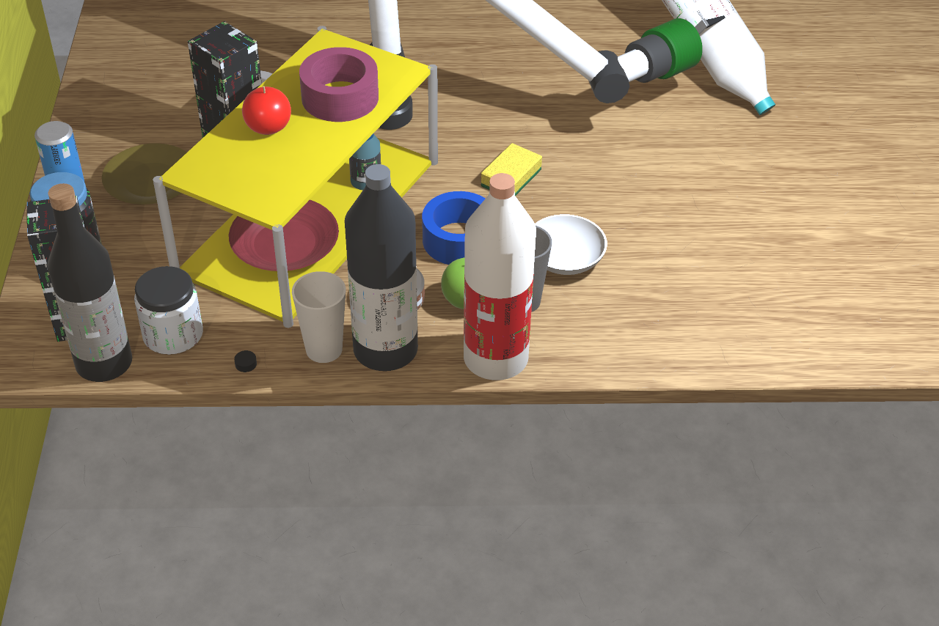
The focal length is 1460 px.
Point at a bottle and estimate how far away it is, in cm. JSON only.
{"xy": [86, 294], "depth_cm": 181.9}
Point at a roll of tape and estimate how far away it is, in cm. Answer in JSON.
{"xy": [340, 97], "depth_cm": 200.3}
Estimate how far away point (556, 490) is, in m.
2.580
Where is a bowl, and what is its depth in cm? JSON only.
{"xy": [573, 243], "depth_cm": 212.4}
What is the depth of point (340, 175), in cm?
221.7
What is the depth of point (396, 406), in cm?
270.9
